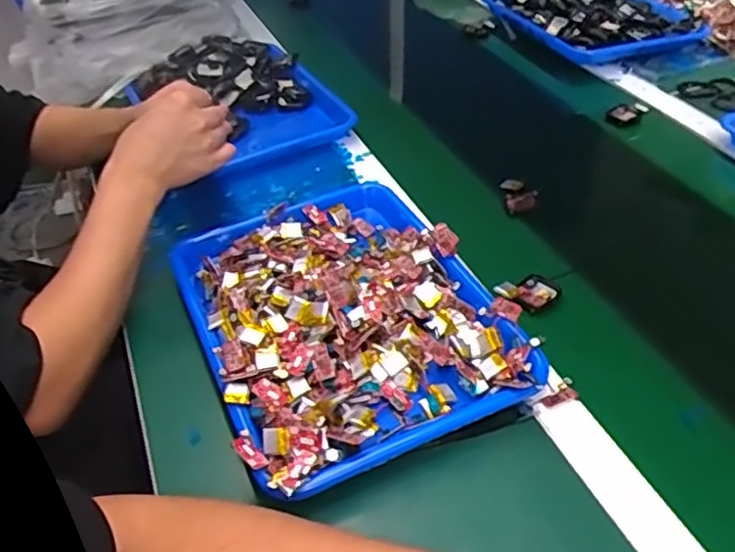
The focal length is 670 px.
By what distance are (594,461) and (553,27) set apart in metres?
0.73

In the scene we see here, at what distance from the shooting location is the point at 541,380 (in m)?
0.53

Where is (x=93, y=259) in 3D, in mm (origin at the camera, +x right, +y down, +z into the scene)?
(-244, -14, 600)

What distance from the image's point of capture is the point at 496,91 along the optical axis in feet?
4.02

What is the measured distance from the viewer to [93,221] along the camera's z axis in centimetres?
61.1

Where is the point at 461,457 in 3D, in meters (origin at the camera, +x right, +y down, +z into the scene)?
(0.075, 0.145, 0.538)

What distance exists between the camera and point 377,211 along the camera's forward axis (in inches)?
29.48

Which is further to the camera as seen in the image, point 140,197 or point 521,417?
point 140,197

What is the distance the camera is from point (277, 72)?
3.253 ft

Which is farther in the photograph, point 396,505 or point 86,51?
point 86,51

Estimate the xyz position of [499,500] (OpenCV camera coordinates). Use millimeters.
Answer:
(109, 185, 557)

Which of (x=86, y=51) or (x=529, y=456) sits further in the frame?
(x=86, y=51)

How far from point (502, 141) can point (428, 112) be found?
0.768 feet

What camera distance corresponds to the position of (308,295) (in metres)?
0.58

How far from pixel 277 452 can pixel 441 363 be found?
0.504 ft

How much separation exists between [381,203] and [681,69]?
0.56m

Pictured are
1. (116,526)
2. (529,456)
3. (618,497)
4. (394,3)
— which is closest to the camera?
(116,526)

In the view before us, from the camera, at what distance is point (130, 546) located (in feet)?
1.31

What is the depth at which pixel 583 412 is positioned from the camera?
543 millimetres

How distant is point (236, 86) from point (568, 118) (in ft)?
1.75

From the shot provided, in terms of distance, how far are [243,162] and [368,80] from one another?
61.2cm

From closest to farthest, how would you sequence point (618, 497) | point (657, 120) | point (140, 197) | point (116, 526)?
point (116, 526) → point (618, 497) → point (140, 197) → point (657, 120)

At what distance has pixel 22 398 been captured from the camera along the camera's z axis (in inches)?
21.75
